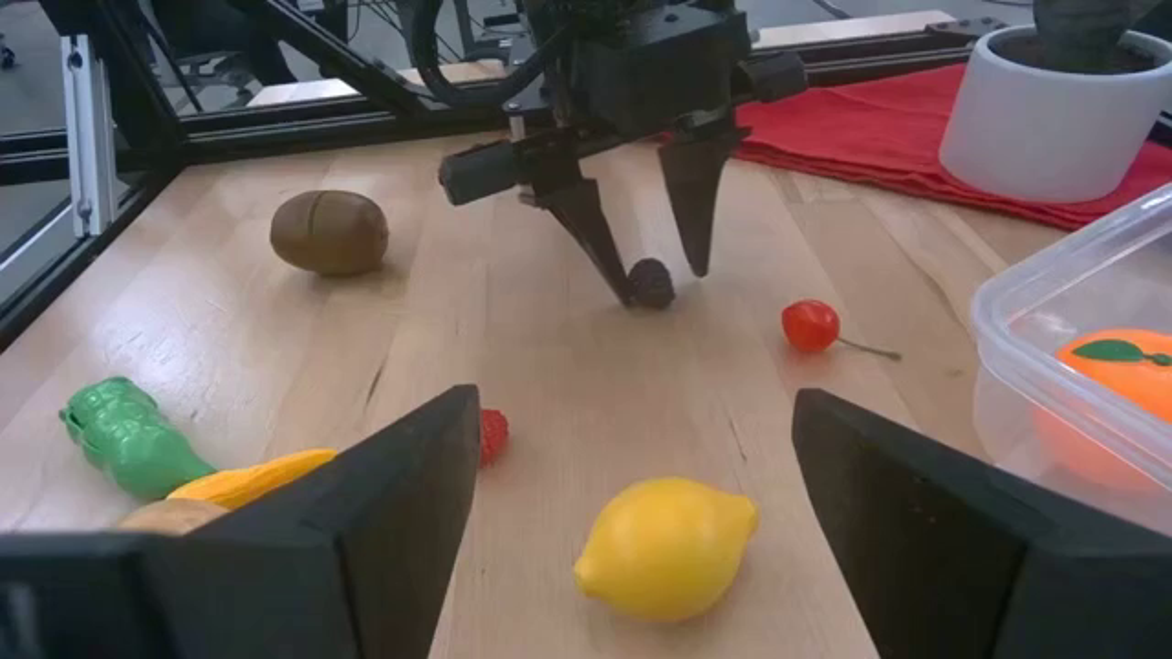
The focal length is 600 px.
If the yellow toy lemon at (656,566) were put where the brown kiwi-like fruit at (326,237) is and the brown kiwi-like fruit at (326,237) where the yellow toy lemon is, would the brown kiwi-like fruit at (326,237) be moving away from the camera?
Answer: no
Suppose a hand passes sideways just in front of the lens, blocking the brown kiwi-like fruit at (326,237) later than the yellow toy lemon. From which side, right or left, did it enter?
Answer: right
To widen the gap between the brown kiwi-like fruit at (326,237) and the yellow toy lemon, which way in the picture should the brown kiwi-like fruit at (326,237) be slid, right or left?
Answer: left
